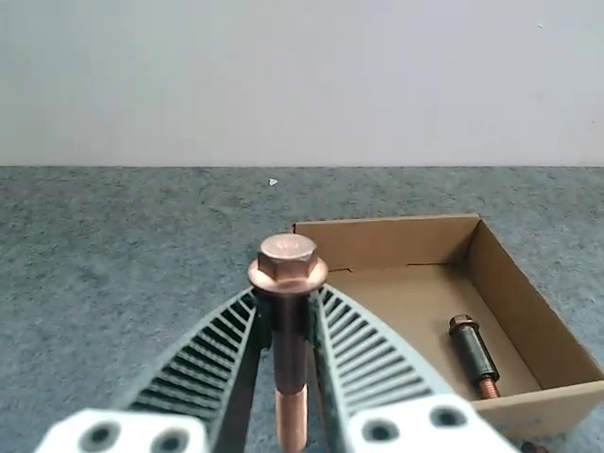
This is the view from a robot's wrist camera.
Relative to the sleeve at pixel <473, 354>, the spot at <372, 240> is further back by 55 mm.
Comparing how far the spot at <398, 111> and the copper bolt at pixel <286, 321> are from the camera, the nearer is the copper bolt at pixel <286, 321>.
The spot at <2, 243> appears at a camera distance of 347 mm.
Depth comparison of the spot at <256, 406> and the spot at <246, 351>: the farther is the spot at <256, 406>.
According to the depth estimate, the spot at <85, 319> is 296 mm from the camera.
